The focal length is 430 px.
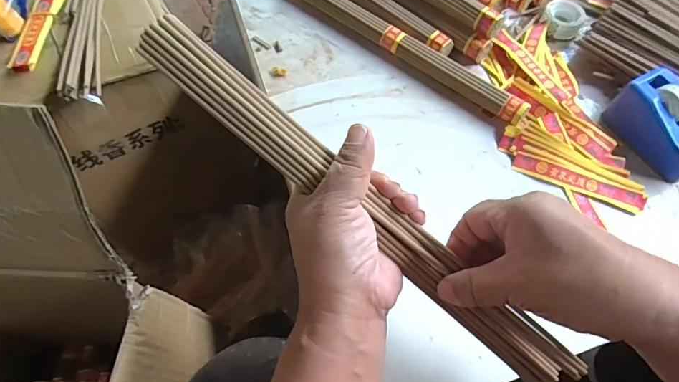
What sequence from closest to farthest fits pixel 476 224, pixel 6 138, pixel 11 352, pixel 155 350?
pixel 476 224 < pixel 6 138 < pixel 155 350 < pixel 11 352

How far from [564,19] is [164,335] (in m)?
0.55

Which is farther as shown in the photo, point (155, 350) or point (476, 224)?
point (155, 350)

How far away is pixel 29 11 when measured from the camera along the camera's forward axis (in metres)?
0.56

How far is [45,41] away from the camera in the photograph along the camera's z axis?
1.746ft

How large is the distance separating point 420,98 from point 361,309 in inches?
11.33

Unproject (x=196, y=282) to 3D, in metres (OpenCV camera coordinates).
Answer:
(-0.222, 0.145, 0.676)

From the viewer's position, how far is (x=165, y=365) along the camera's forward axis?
0.38 metres

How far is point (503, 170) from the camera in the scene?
16.09 inches

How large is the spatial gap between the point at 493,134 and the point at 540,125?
0.05 meters

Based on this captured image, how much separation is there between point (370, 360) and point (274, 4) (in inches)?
17.43

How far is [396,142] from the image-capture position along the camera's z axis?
42.9 centimetres

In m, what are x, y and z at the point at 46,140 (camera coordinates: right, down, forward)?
(-0.191, -0.032, 0.295)

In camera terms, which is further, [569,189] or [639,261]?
[569,189]

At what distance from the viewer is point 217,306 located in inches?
25.48

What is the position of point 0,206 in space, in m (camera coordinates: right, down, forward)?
(-0.247, 0.012, 0.329)

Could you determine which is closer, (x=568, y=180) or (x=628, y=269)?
(x=628, y=269)

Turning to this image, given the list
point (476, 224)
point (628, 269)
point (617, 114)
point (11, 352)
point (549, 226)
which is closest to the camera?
point (628, 269)

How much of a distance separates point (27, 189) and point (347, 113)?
27.4 cm

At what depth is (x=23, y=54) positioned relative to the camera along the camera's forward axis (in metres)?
0.51

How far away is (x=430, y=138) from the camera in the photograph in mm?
429

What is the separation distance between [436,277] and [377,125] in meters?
0.22

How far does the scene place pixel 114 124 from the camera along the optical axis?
1.826ft
